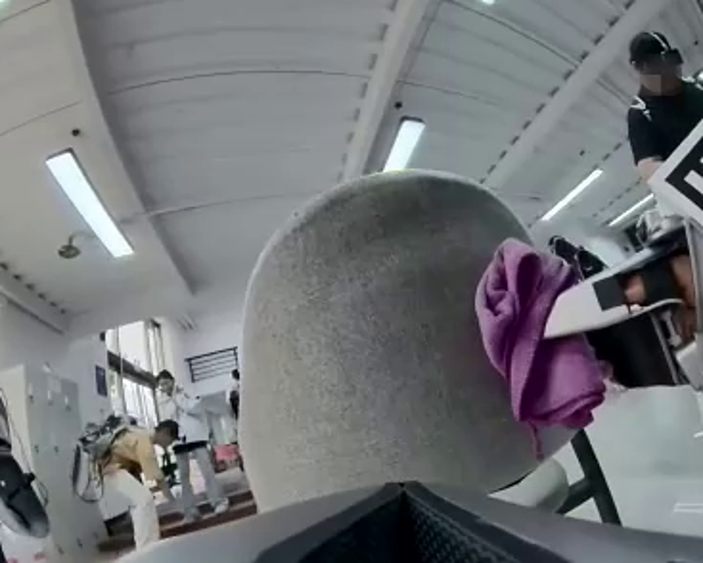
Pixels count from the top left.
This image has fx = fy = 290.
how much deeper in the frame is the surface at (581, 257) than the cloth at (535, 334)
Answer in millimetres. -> 1886 millimetres
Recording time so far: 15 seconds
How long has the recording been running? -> It has been running for 15 seconds.
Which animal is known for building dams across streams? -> The beaver
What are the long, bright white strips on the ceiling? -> Ceiling lights
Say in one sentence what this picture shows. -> It shows a low view of a white-ceilinged room with a large grey rounded surface in the middle, a purple cloth beside it, and several people around.
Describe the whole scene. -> A large rounded grey object fills the middle of the view, seen from low down in a big room with a white ceiling and bright lights. A white device with dark parts reaches in from the right beside something purple and crumpled, near a person in a black top and cap. More people are on the left, near pale cabinets and tall windows.
